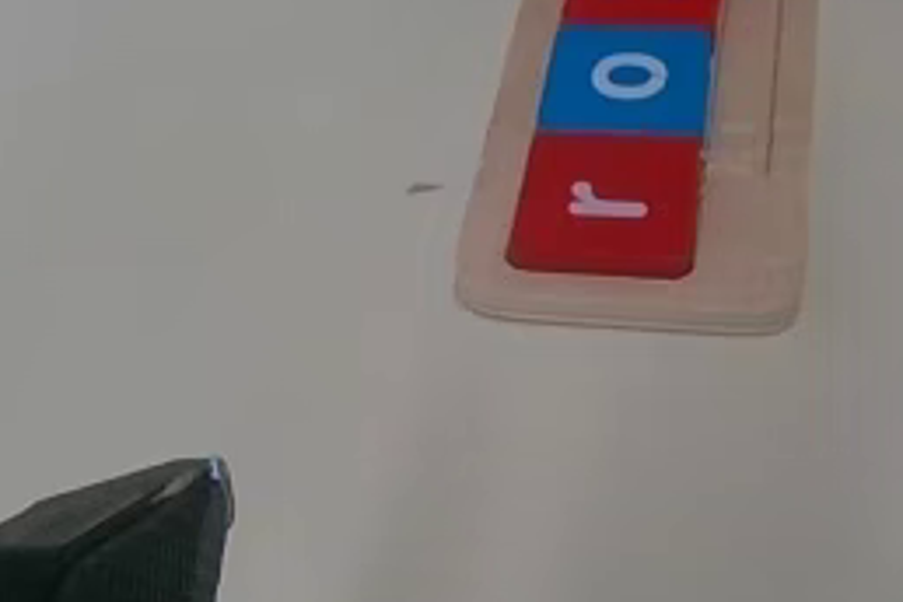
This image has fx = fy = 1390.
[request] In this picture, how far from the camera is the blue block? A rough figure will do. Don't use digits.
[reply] eleven inches
